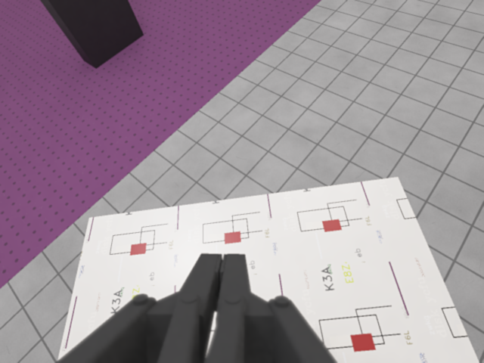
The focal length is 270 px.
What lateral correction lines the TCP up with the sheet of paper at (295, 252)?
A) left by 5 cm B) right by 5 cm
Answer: B)
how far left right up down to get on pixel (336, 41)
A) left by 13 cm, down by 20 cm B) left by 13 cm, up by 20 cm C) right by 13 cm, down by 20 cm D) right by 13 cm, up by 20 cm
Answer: D)
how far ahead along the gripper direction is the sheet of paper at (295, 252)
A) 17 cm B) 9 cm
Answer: B)
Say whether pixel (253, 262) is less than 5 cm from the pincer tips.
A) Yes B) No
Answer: B)
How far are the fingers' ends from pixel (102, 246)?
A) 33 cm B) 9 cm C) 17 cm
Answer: C)
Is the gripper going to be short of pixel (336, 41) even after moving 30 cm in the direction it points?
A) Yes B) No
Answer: B)
